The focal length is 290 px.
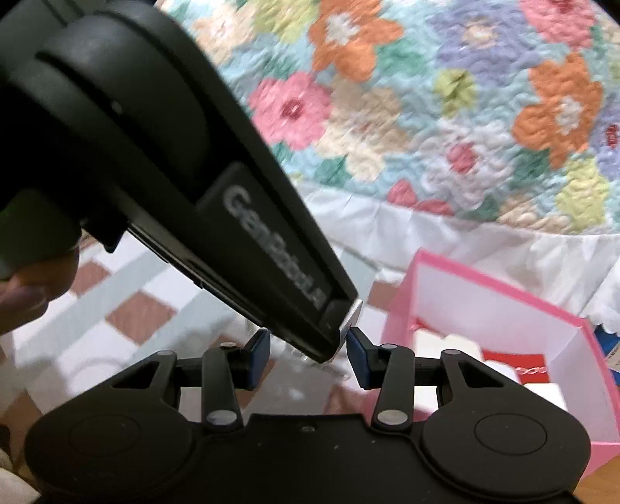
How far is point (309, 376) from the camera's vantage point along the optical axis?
0.924 feet

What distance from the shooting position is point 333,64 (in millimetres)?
361

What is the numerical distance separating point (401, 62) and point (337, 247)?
31.5 cm

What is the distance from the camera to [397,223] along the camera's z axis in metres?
0.420

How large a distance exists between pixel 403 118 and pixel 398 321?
0.280 meters

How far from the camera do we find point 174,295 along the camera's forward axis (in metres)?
0.342

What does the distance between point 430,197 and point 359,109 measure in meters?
0.171

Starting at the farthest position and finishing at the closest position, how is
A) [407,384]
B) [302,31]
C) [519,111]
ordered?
[302,31] > [519,111] > [407,384]

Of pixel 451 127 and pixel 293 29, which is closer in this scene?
pixel 451 127

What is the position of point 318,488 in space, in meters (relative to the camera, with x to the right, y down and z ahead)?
(0.002, 0.037, 0.039)

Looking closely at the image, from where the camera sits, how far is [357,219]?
1.464ft

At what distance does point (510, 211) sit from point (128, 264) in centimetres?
56.6

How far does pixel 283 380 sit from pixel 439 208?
314 mm

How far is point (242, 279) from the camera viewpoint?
0.044 metres

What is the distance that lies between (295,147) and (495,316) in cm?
40.2

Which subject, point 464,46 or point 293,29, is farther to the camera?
point 293,29

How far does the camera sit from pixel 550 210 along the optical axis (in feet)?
0.997

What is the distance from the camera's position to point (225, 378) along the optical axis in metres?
0.075

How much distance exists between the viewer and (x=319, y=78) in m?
0.404

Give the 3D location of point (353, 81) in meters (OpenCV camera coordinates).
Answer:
(0.070, -0.274, 0.356)

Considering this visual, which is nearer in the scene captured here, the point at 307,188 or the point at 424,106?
the point at 424,106

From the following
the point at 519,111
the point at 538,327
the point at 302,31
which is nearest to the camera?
the point at 519,111

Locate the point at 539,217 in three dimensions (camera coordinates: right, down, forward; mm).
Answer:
(342, -75, 316)
